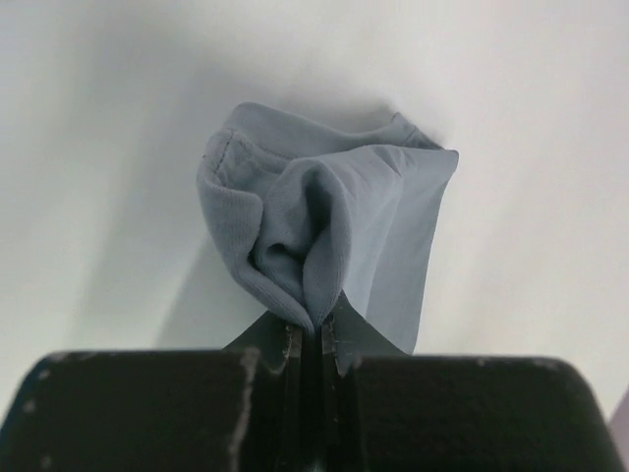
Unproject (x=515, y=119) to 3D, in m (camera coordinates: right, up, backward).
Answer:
(0.178, 0.100, -0.340)

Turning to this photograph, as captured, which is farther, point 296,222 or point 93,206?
point 93,206

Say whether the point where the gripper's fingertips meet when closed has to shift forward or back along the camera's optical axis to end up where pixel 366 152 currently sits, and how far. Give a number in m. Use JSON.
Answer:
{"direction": "forward", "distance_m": 0.095}

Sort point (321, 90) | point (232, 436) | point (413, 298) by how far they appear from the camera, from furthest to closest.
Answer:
1. point (413, 298)
2. point (321, 90)
3. point (232, 436)

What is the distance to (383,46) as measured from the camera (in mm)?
267

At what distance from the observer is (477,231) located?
356 millimetres

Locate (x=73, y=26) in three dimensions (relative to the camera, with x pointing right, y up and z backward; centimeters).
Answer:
(-12.1, 10.2, -19.1)

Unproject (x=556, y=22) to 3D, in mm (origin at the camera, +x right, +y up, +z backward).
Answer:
(210, 183, -332)

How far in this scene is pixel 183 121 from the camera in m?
0.223

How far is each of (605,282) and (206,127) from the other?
536 mm

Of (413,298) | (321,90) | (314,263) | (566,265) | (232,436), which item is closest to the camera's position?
(232,436)

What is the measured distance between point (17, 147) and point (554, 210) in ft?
1.497

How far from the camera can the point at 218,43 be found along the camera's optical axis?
0.727 feet

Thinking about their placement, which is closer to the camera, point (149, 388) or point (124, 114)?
point (149, 388)

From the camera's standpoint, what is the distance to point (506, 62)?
0.319 metres

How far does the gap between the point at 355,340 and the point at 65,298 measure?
0.672ft

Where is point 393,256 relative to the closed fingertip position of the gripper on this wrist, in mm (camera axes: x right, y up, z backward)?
(62, -1, -148)

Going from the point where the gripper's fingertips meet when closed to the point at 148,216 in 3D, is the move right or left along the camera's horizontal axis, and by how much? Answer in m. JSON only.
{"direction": "left", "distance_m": 0.098}

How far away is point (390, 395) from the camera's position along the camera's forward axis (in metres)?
0.032

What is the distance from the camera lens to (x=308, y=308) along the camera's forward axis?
0.105 metres

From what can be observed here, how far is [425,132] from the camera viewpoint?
0.300 m

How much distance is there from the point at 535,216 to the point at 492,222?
0.206ft

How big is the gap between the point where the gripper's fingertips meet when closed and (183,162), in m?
0.126

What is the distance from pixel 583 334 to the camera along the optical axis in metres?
0.505

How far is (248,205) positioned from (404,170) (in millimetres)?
178

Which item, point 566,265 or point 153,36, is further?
point 566,265

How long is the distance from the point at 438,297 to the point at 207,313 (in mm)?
211
